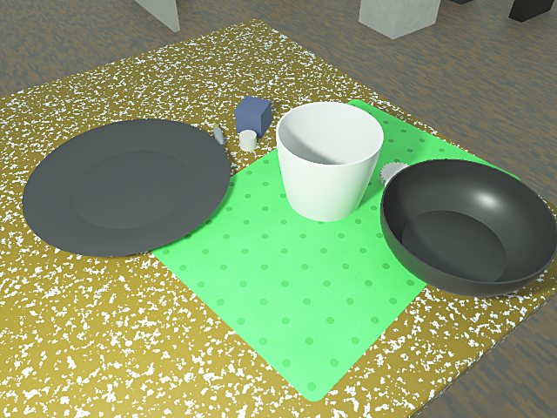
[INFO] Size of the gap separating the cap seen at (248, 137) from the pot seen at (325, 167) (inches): 3.1
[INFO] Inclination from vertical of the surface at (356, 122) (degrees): 5
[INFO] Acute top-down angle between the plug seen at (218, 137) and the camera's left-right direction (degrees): 74
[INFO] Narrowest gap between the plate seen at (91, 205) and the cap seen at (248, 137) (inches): 1.2
